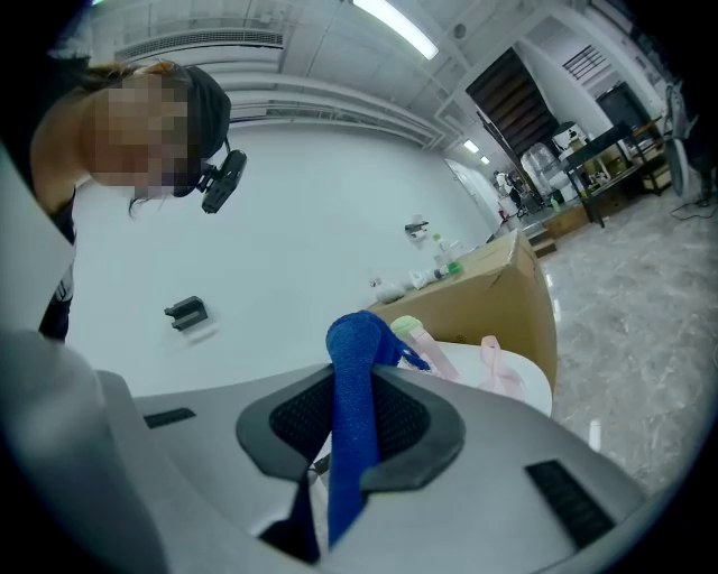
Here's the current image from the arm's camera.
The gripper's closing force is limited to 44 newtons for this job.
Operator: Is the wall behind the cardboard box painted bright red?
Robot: No, the wall is white.
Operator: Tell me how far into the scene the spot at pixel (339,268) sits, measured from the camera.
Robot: approximately 1.078 meters
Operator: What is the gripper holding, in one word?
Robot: Cloth
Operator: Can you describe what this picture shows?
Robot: A gripper holds a piece of blue fabric in a white-walled room, with a cardboard box ahead, a person wearing a cap leaning in at the left, and a shiny grey floor to the right.
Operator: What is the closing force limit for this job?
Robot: The closing force limit is 44 newtons.
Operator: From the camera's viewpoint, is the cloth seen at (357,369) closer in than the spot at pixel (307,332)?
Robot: yes
